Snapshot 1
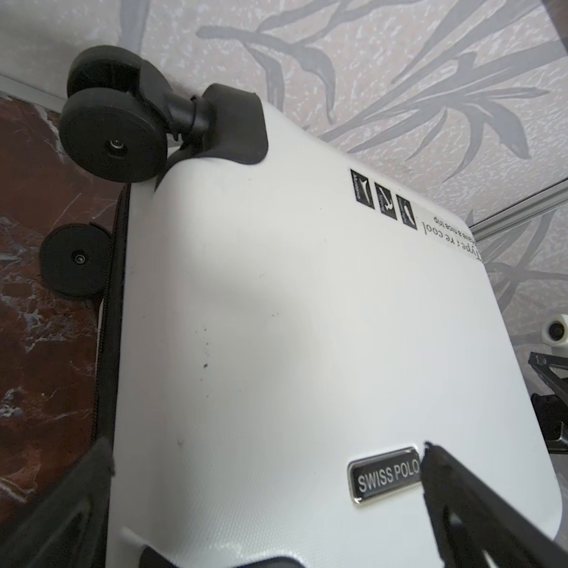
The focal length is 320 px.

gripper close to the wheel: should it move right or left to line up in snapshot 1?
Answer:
Left
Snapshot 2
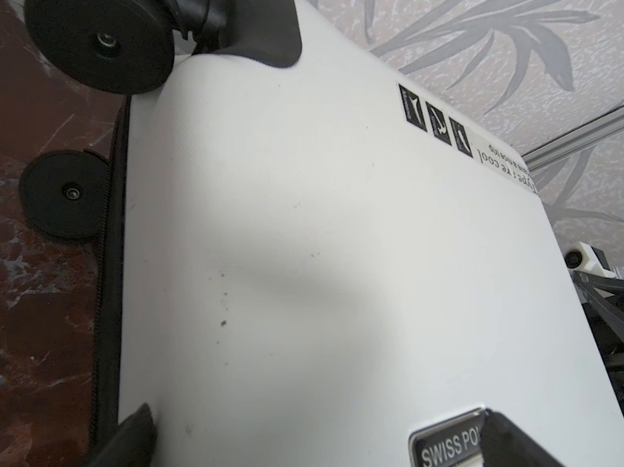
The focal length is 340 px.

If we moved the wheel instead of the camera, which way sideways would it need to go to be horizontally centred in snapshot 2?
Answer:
Right
